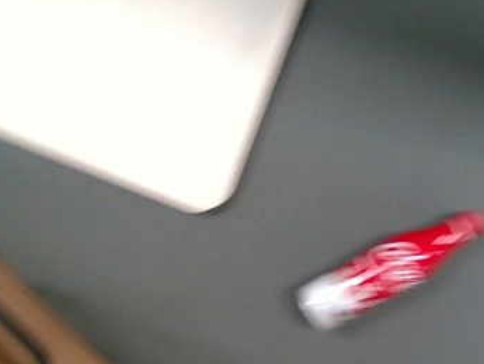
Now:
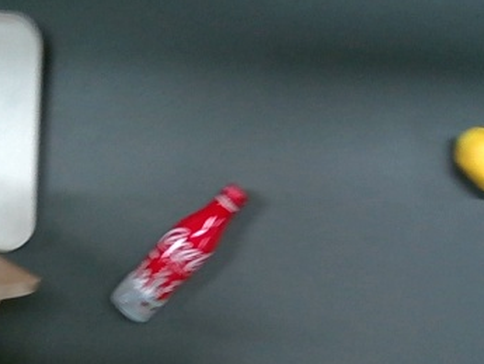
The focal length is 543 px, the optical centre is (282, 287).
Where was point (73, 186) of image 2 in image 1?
[287, 161]
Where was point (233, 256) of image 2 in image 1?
[438, 286]
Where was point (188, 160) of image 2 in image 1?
[423, 170]
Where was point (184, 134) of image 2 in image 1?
[428, 139]
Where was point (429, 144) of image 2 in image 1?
out of view
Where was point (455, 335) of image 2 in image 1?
out of view
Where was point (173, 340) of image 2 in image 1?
[342, 357]
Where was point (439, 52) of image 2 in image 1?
out of view
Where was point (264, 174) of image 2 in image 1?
out of view
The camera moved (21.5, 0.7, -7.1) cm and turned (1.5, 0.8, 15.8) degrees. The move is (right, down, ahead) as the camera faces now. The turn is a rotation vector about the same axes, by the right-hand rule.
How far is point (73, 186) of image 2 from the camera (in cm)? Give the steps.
Match in image 1: (287, 161)
Lens distortion: small
Without the rotation = (287, 161) rotated by (-1.5, -0.8, -15.8) degrees = (247, 180)
Shift in x = 247 - 73 = 174 px
Pixels from centre = 247 - 282 = -35 px
Depth = (focal length * move right - pixels from centre * move ahead) / shift = (543 * 21.5 - (-35) * (-7.1)) / 174 = (11674.5 - 248.5) / 174 = 11426 / 174 = 65.7 cm
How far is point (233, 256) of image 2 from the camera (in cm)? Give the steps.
Match in image 1: (438, 286)
Lens distortion: small
Without the rotation = (438, 286) rotated by (-1.5, -0.8, -15.8) degrees = (426, 259)
Shift in x = 426 - 233 = 193 px
Pixels from centre = 426 - 282 = 144 px
Depth = (focal length * move right - pixels from centre * move ahead) / shift = (543 * 21.5 - 144 * (-7.1)) / 193 = (11674.5 - (-1022.4)) / 193 = 12696.9 / 193 = 65.8 cm
